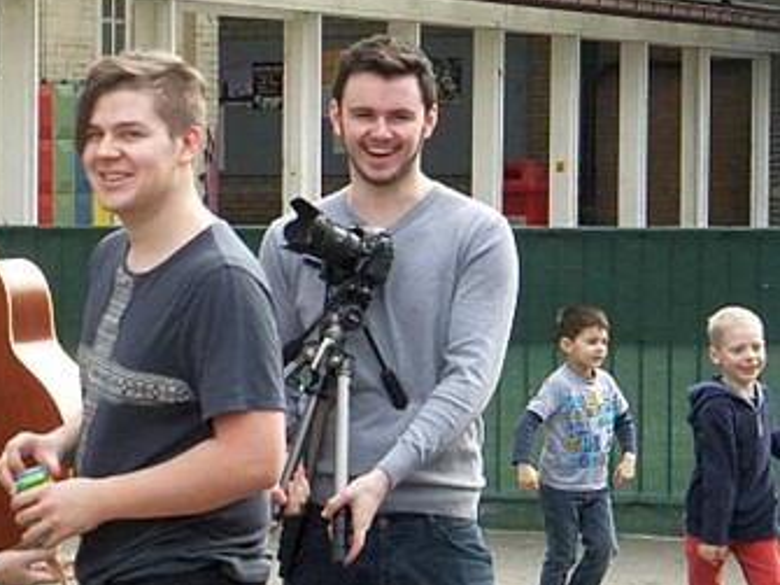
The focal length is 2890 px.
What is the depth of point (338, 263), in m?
5.441
